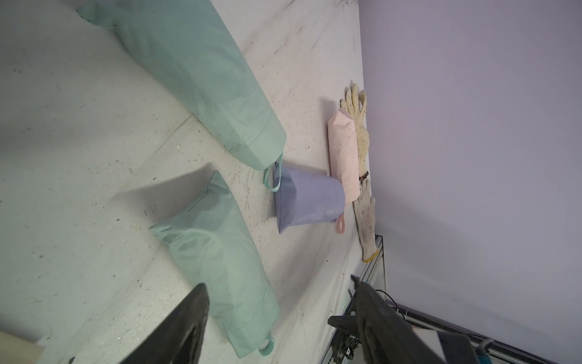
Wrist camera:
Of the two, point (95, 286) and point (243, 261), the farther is point (243, 261).
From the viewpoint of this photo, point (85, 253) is 14.2 cm away.
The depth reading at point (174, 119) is 18.5 cm.
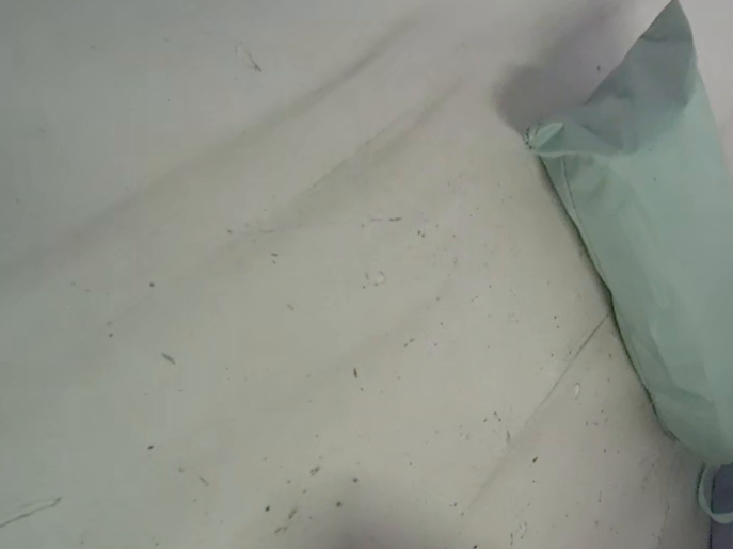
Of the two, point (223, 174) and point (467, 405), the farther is point (467, 405).
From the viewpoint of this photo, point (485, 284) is 24.2 cm away.
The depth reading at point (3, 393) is 16.4 cm.
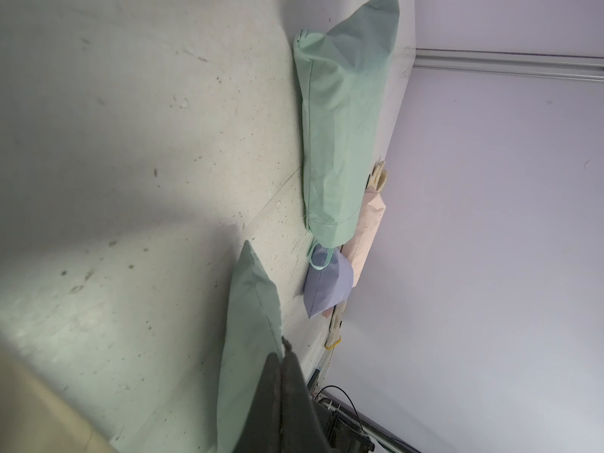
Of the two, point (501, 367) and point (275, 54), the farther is point (501, 367).
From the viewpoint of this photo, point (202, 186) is 11.1 cm away.
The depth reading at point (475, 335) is 69.9 cm.
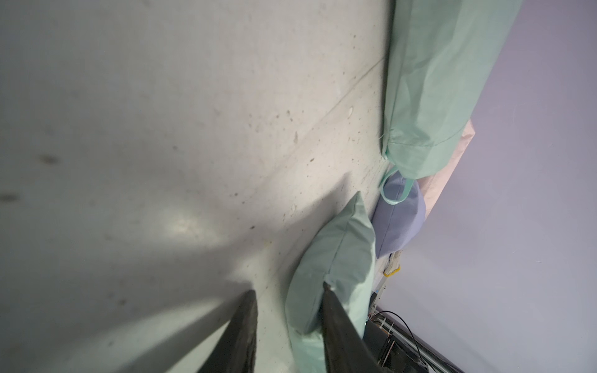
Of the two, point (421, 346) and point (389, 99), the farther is point (421, 346).
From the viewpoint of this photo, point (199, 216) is 6.0 cm away.
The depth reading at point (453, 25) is 8.2 cm.
